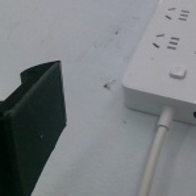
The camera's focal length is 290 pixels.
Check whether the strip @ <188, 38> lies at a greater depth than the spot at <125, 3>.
nope

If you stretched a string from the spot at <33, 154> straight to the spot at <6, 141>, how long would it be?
0.5in

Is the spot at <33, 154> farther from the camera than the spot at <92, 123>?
nope

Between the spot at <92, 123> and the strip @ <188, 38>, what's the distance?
4.5in

